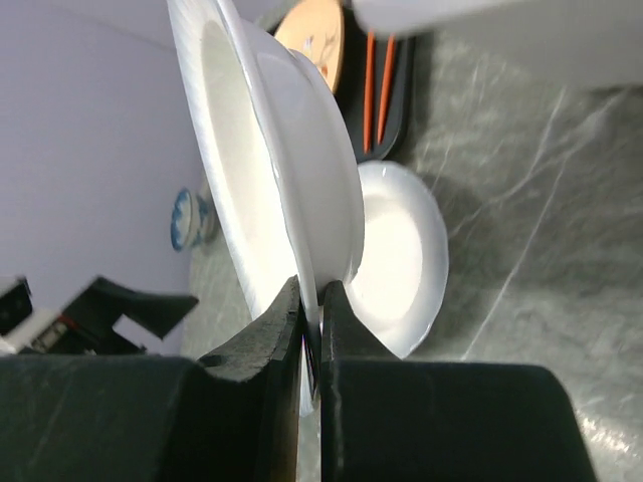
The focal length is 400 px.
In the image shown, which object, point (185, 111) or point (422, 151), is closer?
point (422, 151)

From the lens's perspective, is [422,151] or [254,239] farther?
[422,151]

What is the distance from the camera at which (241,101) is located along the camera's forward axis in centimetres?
21.5

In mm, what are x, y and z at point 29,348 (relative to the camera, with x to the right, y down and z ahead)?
(-273, 100, 355)

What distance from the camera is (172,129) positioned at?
0.83m

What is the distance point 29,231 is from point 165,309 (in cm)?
45.3

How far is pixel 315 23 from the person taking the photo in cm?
49.9

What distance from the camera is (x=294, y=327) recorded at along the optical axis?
9.7 cm

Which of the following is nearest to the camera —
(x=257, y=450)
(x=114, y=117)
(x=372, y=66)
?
(x=257, y=450)

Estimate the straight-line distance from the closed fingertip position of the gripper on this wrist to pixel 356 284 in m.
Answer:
0.25

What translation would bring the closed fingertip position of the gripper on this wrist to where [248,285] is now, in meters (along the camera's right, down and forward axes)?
(-0.045, 0.011, 0.098)

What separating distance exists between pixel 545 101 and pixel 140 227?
757 millimetres

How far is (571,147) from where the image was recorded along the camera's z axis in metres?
0.26

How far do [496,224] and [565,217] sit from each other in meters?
0.05

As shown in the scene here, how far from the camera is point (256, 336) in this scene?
89 mm

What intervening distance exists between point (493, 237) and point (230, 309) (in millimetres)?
477

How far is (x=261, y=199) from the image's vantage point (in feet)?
0.76

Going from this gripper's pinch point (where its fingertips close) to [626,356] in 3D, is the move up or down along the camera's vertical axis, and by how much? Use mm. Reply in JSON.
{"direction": "down", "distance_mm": 49}

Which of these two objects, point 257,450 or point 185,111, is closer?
point 257,450

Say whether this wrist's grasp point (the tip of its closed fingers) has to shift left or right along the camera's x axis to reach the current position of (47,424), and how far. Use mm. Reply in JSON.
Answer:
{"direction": "left", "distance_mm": 17}

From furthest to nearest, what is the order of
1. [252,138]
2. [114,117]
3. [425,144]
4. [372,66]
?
1. [114,117]
2. [372,66]
3. [425,144]
4. [252,138]

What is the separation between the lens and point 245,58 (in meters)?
0.12

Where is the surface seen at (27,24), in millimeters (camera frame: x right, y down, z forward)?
(-525, -373, 681)

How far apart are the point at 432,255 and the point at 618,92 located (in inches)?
6.05

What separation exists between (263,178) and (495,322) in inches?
7.71

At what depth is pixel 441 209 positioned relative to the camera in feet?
1.10

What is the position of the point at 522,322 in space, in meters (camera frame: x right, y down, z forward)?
(0.134, 0.058, 0.272)
